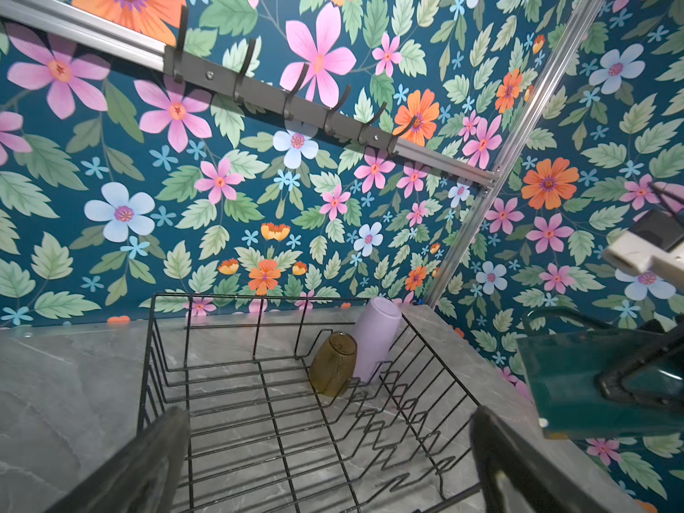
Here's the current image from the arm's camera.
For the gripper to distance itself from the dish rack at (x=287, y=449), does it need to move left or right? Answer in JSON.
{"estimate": "right"}
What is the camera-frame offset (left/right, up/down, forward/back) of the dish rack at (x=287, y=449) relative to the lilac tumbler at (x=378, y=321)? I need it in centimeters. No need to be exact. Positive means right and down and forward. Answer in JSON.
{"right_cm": -14, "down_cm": 15, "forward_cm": -8}
